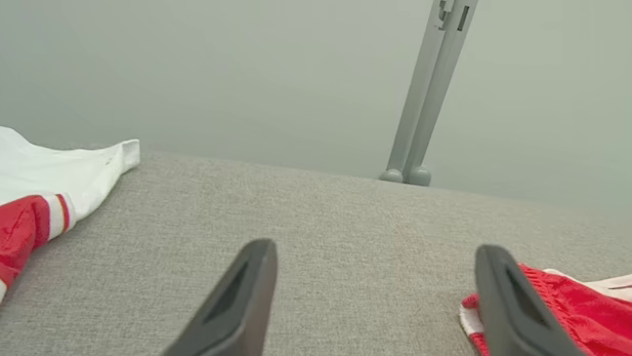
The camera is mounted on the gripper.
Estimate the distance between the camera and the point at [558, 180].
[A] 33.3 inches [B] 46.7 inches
A
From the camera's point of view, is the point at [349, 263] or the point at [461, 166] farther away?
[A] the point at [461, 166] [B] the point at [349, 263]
A
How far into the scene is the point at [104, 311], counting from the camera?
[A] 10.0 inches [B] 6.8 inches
A
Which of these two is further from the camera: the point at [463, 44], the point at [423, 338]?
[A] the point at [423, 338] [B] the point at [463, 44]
B
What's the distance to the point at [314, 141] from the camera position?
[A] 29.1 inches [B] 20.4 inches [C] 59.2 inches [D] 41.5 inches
A
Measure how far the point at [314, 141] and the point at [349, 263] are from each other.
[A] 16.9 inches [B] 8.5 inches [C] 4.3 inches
A
